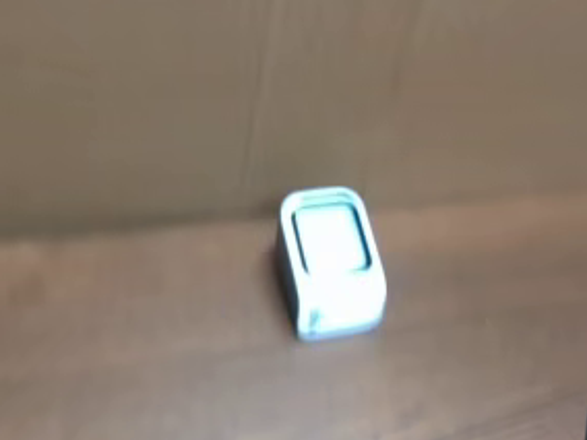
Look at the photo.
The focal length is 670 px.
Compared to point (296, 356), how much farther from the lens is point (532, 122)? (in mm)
It's 106 millimeters farther away.
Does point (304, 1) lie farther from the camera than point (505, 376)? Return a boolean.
false
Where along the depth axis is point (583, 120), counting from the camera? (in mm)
Looks like 797 millimeters.
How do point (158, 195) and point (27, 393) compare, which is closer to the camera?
point (27, 393)
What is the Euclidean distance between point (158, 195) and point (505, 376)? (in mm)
It comes to 398 millimeters.
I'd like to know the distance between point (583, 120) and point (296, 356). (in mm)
About 430 millimeters apart.
